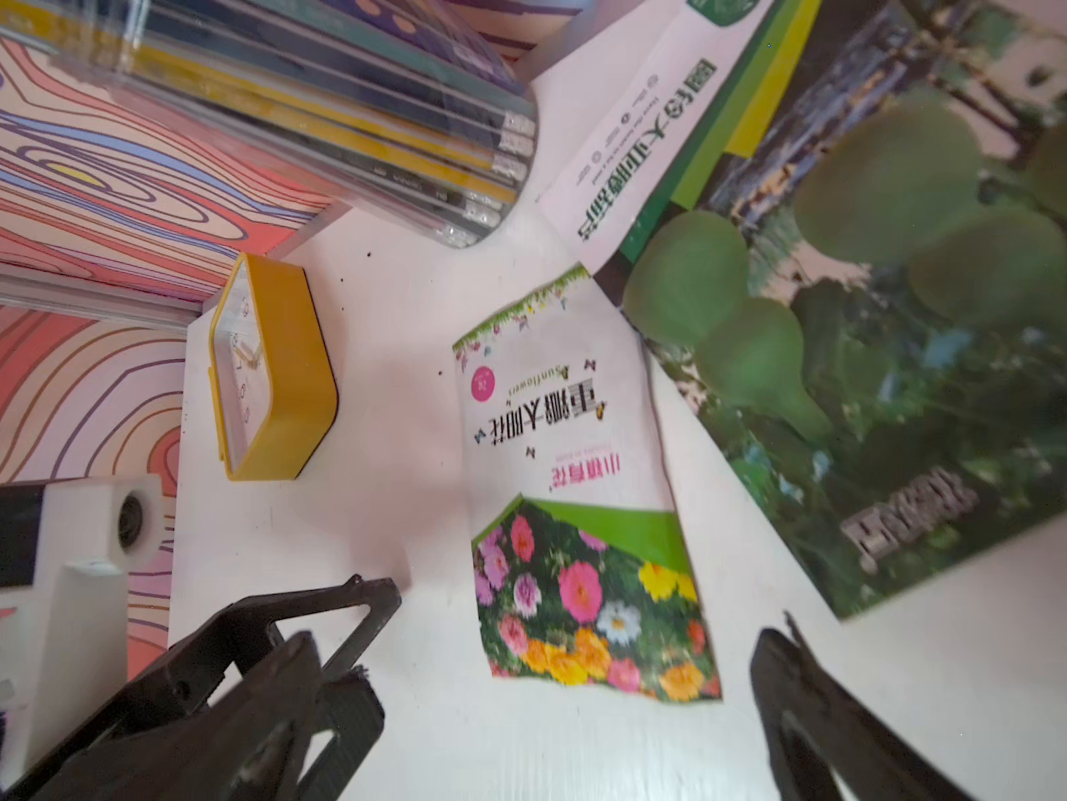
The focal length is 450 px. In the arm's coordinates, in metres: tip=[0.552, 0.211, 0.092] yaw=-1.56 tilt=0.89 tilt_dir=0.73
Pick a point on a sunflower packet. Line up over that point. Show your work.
Sunflower packet: pixel (590, 613)
Spot straight below the gripper: (682, 591)
Gap right in the image ≈ -0.037 m
Gap up in the image ≈ -0.013 m
Image right, in the arm's axes = (cos(yaw), sin(yaw)) = (cos(-1.56), sin(-1.56)) = (0.011, -1.000)
Image up, in the arm's axes = (-sin(yaw), cos(yaw)) = (1.000, 0.011)
Move = gap right * image right + gap up * image up = -0.037 * (0.011, -1.000) + (-0.013) * (1.000, 0.011) = (-0.013, 0.037) m
New position = tip + move = (0.552, 0.211) + (-0.013, 0.037) = (0.539, 0.248) m
Length of the move = sqrt((-0.013)^2 + 0.037^2) = 0.039 m
Lined up already (within 0.02 m)? 0.039 >= 0.02, so no
